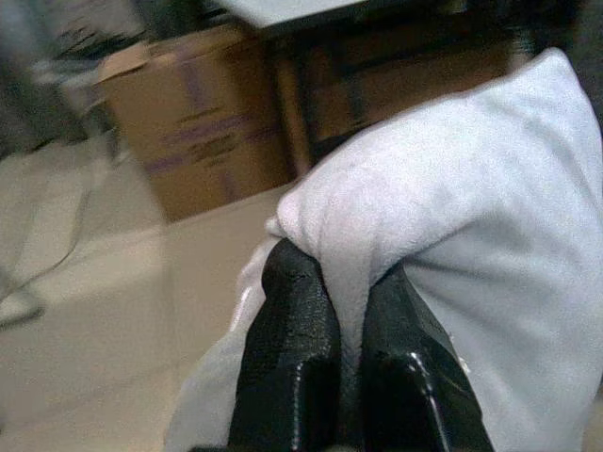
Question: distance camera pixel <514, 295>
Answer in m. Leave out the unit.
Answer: 0.107

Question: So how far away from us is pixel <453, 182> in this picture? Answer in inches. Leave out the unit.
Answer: 3.6

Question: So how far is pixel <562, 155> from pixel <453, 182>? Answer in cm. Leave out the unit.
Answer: 7.3

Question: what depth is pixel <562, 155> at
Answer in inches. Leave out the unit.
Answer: 5.4

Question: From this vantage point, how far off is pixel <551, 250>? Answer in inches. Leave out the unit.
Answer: 4.5

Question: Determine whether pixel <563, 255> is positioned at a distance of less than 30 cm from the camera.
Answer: yes

